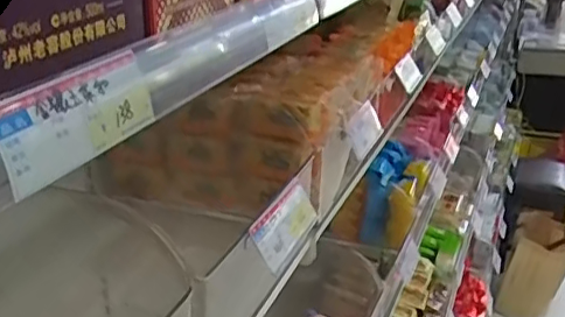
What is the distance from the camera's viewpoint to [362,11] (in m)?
1.150

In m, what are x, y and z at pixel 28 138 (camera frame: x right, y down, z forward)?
(-0.106, -0.009, 0.269)

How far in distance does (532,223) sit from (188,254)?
213.4 centimetres

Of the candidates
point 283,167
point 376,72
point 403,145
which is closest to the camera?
point 283,167

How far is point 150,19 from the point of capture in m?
0.361

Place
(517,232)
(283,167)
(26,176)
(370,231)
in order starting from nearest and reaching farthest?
(26,176), (283,167), (370,231), (517,232)

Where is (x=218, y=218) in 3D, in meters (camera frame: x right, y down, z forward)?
(-0.072, 0.068, 0.738)

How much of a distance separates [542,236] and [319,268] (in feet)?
5.527

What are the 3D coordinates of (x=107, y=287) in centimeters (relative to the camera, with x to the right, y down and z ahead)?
(-21.9, 16.2, 81.0)

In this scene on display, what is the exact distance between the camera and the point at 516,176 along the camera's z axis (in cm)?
266.4

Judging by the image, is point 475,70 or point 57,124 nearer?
point 57,124

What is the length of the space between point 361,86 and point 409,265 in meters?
0.425

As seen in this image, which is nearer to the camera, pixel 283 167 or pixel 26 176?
pixel 26 176

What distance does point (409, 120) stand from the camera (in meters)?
1.605

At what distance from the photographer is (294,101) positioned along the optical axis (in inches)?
26.12

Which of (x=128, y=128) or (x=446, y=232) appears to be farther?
(x=446, y=232)

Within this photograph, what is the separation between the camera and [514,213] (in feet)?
8.701

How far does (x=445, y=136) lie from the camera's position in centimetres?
165.9

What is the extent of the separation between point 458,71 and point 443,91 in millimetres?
327

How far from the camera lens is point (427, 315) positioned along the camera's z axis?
1.349 meters

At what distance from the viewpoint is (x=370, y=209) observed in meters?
1.238

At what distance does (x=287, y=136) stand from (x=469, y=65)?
1.795 m

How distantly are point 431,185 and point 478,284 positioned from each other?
696 mm
